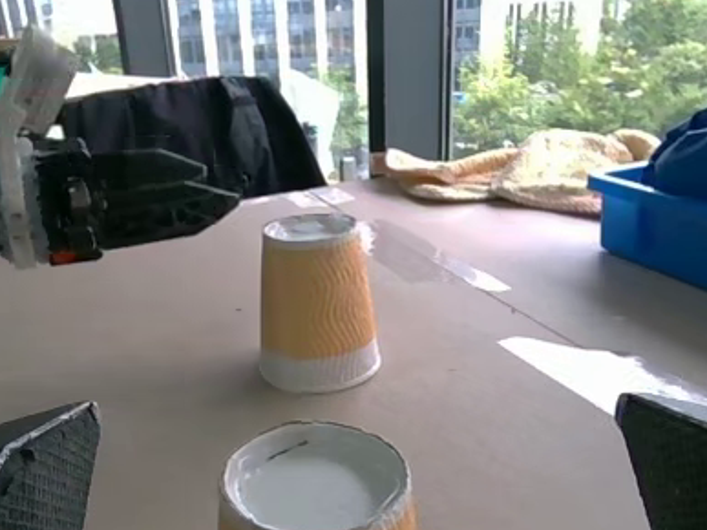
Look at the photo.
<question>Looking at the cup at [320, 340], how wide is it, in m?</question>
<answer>About 0.061 m.</answer>
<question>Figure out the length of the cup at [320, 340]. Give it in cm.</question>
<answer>About 9.8 cm.</answer>
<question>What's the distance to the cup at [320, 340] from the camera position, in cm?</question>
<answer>That's 39.1 cm.</answer>
